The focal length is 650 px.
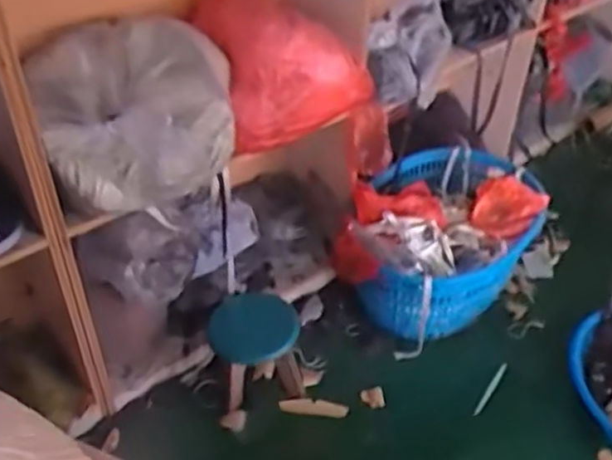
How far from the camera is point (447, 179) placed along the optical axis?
2093 mm

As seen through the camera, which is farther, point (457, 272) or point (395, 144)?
point (395, 144)

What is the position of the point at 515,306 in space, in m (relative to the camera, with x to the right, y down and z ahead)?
(0.605, 0.222, 1.872)

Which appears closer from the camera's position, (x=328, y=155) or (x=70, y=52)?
(x=70, y=52)

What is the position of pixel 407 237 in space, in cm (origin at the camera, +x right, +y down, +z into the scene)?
(26.1, 1.8, 166.8)

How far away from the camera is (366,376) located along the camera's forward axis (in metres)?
1.699

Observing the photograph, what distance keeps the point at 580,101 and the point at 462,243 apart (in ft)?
4.079

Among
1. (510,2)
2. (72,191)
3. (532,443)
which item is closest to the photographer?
(72,191)

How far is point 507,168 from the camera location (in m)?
2.064

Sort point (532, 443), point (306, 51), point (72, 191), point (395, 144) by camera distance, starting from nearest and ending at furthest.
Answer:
point (72, 191) → point (306, 51) → point (532, 443) → point (395, 144)

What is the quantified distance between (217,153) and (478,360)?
0.896 m

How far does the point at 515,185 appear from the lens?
174.6cm

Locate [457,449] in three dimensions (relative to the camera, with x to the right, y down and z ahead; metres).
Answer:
(0.365, 0.528, 1.564)

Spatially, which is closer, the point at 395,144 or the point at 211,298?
the point at 211,298

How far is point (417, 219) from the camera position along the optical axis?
5.515ft

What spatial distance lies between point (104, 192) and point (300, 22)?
0.562 metres

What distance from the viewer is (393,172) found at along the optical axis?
2.015 metres

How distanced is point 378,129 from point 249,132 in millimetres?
375

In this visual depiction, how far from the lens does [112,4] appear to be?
5.745 feet

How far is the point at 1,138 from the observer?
1.134 m

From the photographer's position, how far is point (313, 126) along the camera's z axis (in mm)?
1473

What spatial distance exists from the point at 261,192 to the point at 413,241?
48.0cm

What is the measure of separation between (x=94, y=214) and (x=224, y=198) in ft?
1.283
